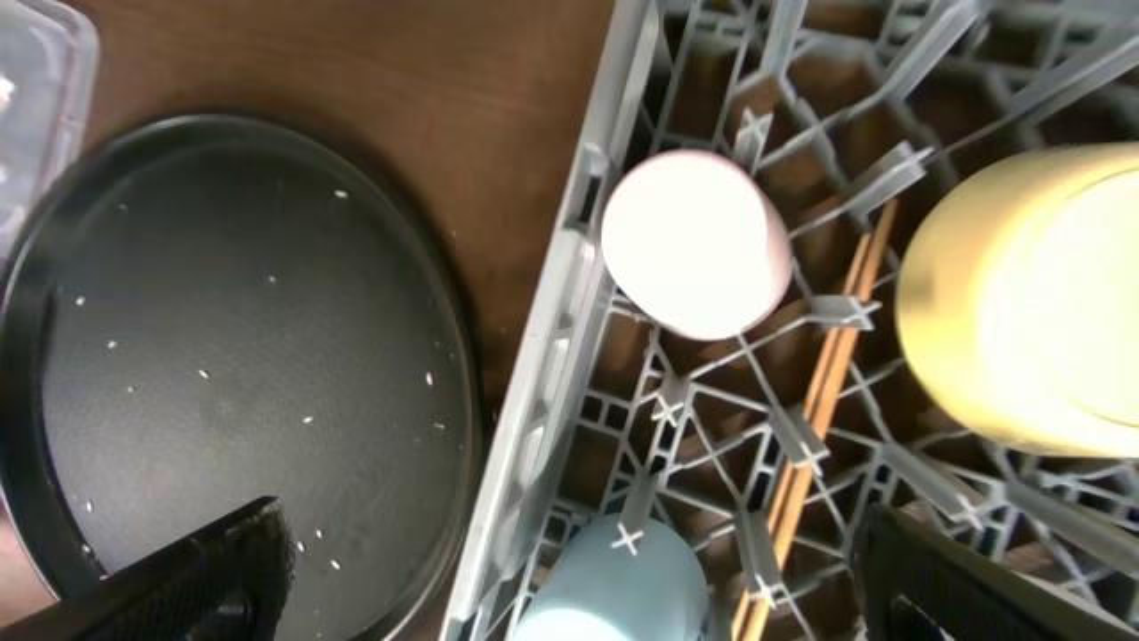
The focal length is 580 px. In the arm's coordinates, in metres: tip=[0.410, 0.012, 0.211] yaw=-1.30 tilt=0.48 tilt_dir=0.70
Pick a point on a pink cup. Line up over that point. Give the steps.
Pink cup: at (693, 241)
Spot straight below the gripper: (650, 391)
Error right in the image: about 0.020 m
Error up in the image: about 0.062 m
Image right, in the arm's axes = (cos(yaw), sin(yaw)) = (cos(-1.30), sin(-1.30)) = (0.267, -0.964)
Image up, in the arm's axes = (-sin(yaw), cos(yaw)) = (0.964, 0.267)
Move = error right * image right + error up * image up = 0.020 * (0.267, -0.964) + 0.062 * (0.964, 0.267) = (0.065, -0.003) m
New position = tip + move = (0.410, 0.012) + (0.065, -0.003) = (0.475, 0.009) m
Distance to move = sqrt(0.065^2 + (-0.003)^2) = 0.065 m
Lined up before moving (within 0.02 m)? 0.065 >= 0.02, so no
